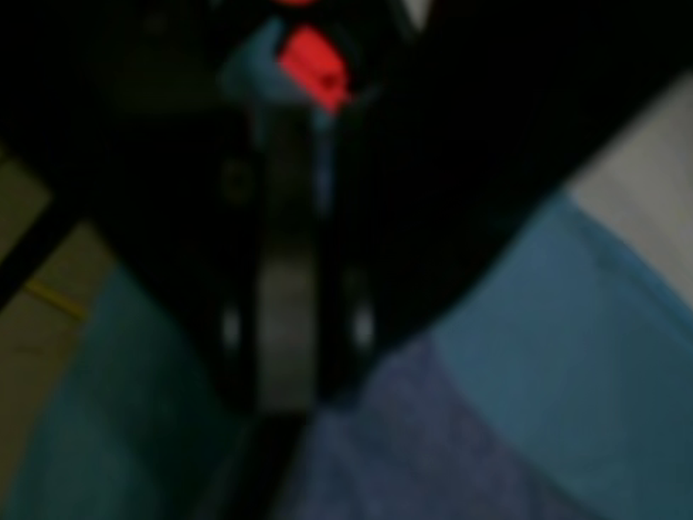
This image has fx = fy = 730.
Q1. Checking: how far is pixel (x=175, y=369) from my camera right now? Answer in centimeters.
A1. about 16.4 cm

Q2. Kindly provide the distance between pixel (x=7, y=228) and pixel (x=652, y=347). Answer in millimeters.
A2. about 884 mm

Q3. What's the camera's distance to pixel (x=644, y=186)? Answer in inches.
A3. about 19.1 in

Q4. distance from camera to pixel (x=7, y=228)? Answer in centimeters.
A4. about 98.4 cm

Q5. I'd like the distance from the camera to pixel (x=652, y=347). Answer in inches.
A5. about 13.6 in

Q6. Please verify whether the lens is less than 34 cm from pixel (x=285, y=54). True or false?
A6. true

